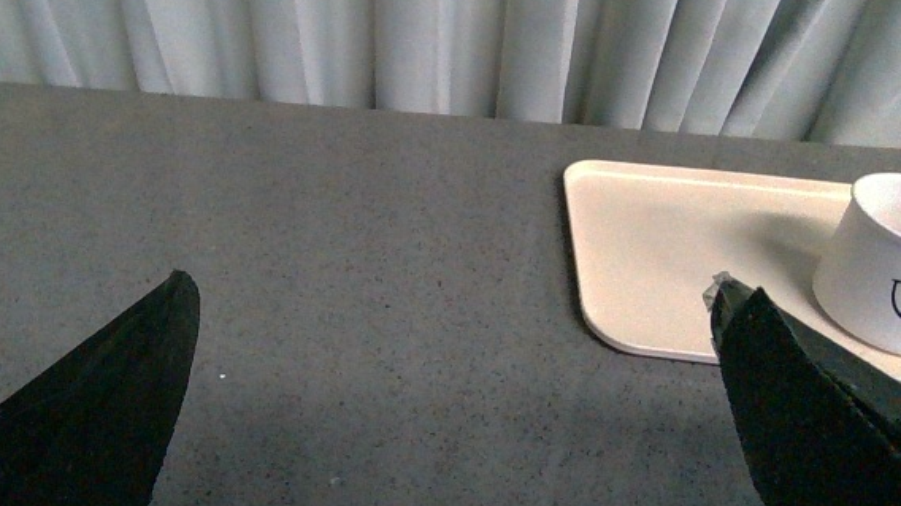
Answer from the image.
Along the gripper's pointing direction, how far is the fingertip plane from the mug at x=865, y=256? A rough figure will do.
Looks like 22 cm.
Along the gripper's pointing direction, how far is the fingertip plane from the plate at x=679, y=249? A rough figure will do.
Looks like 31 cm.
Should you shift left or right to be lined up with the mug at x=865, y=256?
Looks like right.
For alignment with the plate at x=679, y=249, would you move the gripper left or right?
Right, judging by the image.
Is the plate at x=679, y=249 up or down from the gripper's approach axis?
Move the gripper down.
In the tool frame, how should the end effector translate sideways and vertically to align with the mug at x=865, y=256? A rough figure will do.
It's 27 cm to the right and 17 cm down.
